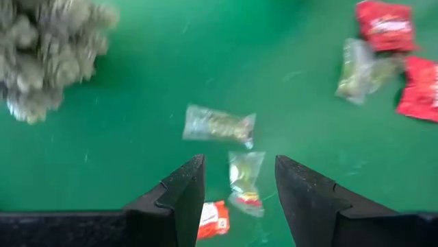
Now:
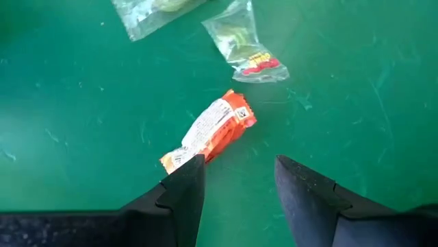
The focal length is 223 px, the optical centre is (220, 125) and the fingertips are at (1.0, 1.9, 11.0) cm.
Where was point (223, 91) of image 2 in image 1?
[217, 198]
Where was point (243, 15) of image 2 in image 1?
[254, 162]
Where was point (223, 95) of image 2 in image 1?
[216, 201]
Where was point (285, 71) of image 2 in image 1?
[262, 211]
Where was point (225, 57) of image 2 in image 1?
[231, 180]
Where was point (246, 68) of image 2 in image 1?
[240, 196]
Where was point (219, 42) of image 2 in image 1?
[232, 170]
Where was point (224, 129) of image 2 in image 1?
[205, 227]
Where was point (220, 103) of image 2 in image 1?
[211, 207]
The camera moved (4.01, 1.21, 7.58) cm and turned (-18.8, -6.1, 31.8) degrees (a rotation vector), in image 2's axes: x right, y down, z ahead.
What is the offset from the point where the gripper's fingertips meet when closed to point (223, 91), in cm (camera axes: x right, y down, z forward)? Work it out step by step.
Match in image 1: (217, 198)
Lens distortion: small
Without the rotation = (217, 198) rotated by (18.8, 6.1, -31.8) degrees = (258, 111)
Disparity in x = 258 − 223 = 35 px
Pixels from centre = 258 − 220 = 38 px
Depth = (focal length × move right − pixels from centre × move ahead) ÷ disparity = (223 × 4.01 − 38 × 7.58) ÷ 35 = (894.23 − 288.04) ÷ 35 = 606.19 ÷ 35 = 17.3 cm
Right of the camera = (x − centre x) × depth ÷ focal length = (223 − 220) × 17.3 ÷ 223 = 0.2 cm
Down from the camera = (y − centre y) × depth ÷ focal length = (91 − 125) × 17.3 ÷ 223 = -2.6 cm
Offset = (right, down, depth) − fingertips = (0.2, -2.6, 17.3) − (1.0, 1.9, 11.0) = (-0.8, -4.5, 6.3) cm
Is that point where the fingertips would close? no
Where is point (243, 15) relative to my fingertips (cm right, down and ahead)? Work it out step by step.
Match in image 1: (254, 162)
Lens distortion: small
Without the rotation = (254, 162) rotated by (18.8, 6.1, -31.8) degrees = (273, 61)
Disparity in y = 61 − 15 = 46 px
Pixels from centre = 61 − 125 = -64 px
Depth = (focal length × move down − pixels from centre × move ahead) ÷ disparity = (223 × 1.21 − (-64) × 7.58) ÷ 46 = (269.83 − (-485.12)) ÷ 46 = 754.95 ÷ 46 = 16.4 cm
Right of the camera = (x − centre x) × depth ÷ focal length = (243 − 220) × 16.4 ÷ 223 = 1.7 cm
Down from the camera = (y − centre y) × depth ÷ focal length = (15 − 125) × 16.4 ÷ 223 = -8.1 cm
Offset = (right, down, depth) − fingertips = (1.7, -8.1, 16.4) − (1.0, 1.9, 11.0) = (0.7, -10.0, 5.4) cm
Is that point where the fingertips would close? no
